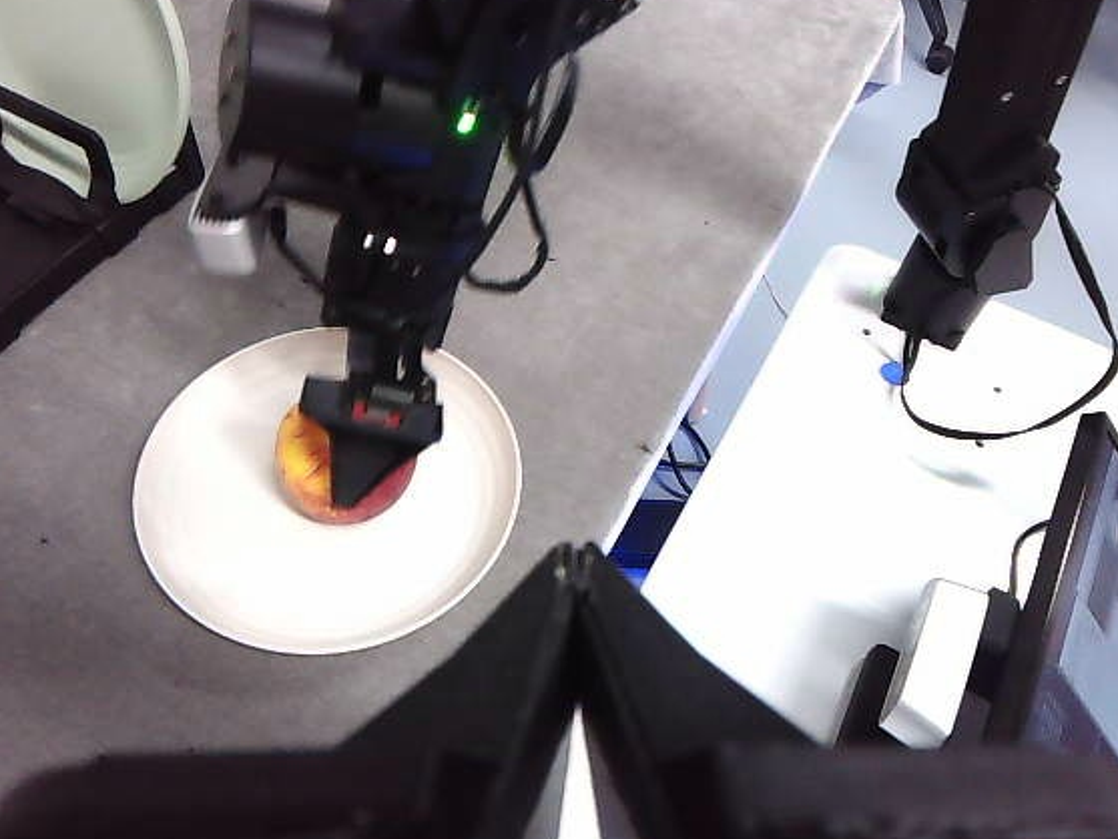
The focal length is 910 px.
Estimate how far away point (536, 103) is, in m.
0.360
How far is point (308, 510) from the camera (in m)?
0.484
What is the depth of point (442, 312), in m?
0.428
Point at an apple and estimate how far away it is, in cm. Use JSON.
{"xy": [320, 478], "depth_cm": 47.0}
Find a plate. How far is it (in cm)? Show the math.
Location: (221, 571)
Endpoints: (140, 455), (508, 533)
Apparent span = √((508 - 140)² + (533 - 455)²) = 376 px
True span ≈ 20.4 cm
Depth = focal length × true span / apparent span = 910 × 20.4 / 376 = 49.4 cm
